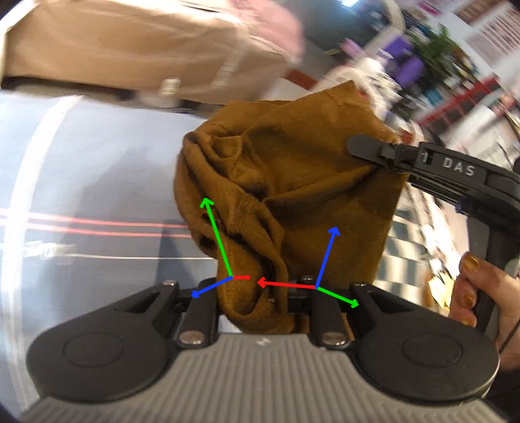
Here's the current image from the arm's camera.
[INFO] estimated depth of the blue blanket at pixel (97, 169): 27.5cm
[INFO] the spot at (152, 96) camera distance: 98.3cm
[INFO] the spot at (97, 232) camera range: 25.0cm
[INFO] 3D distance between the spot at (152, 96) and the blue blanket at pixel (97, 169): 91.2cm
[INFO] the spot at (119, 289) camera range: 24.2cm
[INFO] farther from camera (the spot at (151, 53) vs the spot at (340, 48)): The spot at (340, 48)
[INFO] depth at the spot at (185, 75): 92.8cm
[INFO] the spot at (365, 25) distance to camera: 222.5cm
